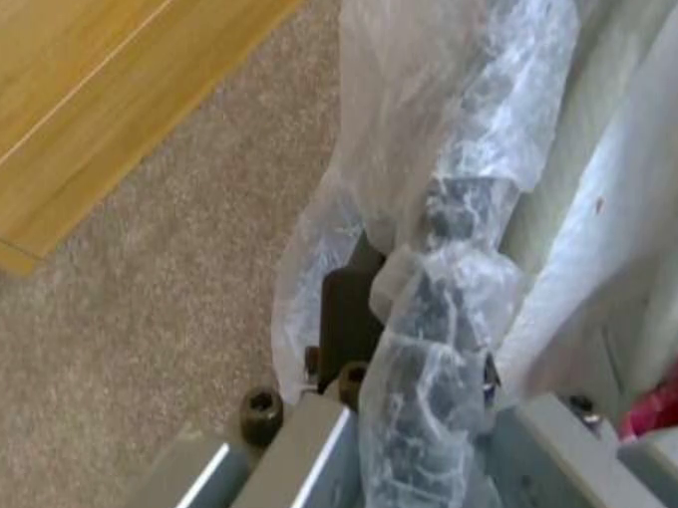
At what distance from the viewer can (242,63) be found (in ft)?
1.298

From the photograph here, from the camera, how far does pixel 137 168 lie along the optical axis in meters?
0.384

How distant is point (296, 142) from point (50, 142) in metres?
0.169

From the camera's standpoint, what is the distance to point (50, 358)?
36.2 centimetres

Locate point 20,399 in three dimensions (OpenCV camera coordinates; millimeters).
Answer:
(-238, 82, 358)

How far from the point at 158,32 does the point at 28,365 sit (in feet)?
0.692

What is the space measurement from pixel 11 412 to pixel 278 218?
0.226 meters

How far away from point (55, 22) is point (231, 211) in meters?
0.147

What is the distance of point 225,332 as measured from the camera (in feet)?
1.173

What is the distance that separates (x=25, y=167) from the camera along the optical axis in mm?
314

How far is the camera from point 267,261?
36.5 centimetres

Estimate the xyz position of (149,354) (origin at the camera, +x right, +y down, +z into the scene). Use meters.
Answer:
(-0.141, 0.056, 0.358)

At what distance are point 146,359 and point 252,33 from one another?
0.205 m

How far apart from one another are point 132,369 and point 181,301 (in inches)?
2.03

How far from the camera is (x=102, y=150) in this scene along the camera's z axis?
1.157 ft

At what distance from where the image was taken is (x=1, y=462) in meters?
0.351

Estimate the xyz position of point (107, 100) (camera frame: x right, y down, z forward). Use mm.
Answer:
(-157, -78, 329)

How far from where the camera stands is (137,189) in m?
0.382
